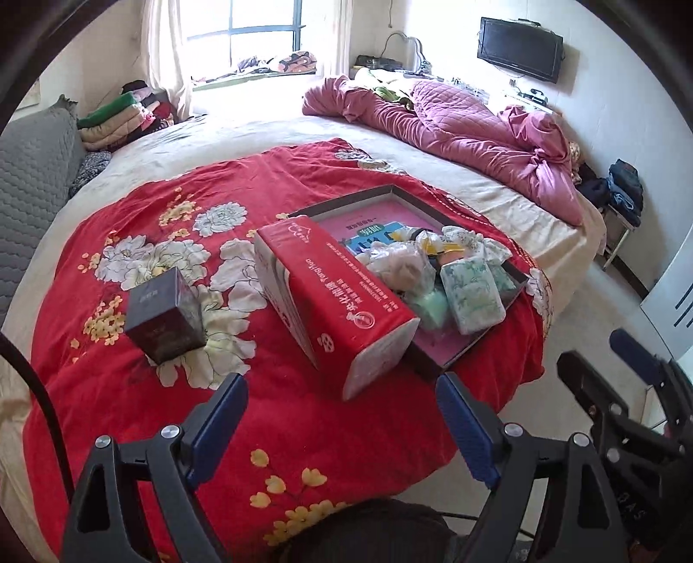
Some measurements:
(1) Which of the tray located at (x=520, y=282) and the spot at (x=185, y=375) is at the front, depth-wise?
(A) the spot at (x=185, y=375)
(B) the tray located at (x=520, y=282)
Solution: (A)
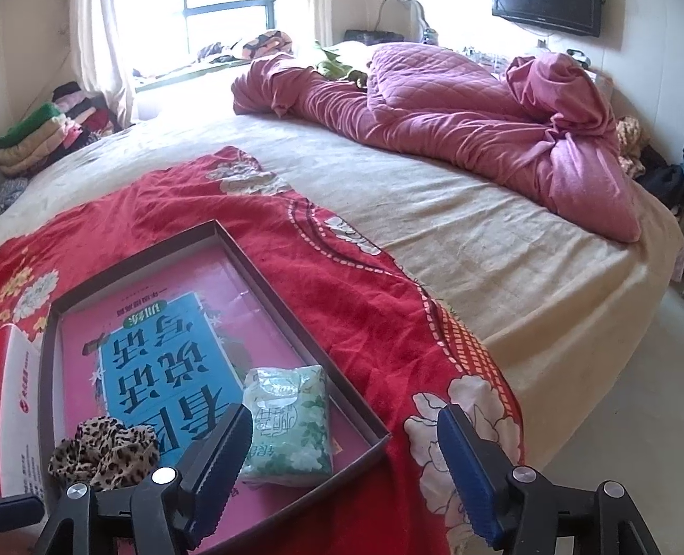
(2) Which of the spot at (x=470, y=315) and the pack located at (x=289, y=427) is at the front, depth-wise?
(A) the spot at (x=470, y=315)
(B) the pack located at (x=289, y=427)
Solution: (B)
